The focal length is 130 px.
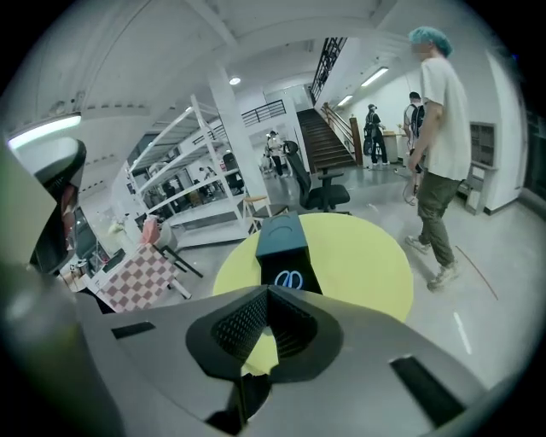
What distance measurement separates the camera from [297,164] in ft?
4.347

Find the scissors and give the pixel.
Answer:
[289, 278]

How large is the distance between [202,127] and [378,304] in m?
1.709

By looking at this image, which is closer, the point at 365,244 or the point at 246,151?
the point at 365,244

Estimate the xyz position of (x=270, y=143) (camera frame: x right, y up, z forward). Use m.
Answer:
(-0.007, 2.327, 3.478)

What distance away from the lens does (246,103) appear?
5.030m

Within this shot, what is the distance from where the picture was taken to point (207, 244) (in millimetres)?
2081

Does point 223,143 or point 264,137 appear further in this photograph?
point 264,137

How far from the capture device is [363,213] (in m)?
1.568

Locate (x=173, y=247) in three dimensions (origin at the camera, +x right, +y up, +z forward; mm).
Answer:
(-1031, -266, 1158)

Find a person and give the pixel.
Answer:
(438, 145)

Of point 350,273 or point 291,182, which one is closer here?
point 350,273

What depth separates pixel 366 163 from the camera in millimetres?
2785

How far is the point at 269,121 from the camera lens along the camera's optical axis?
5.326m

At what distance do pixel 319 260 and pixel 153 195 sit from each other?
6614 mm

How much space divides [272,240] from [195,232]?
2.423 metres

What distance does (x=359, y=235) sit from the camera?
38.0 cm

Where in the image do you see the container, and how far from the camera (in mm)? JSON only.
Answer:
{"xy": [281, 238], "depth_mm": 380}

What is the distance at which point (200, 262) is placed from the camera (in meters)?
1.712

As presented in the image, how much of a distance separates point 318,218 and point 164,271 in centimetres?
136.6
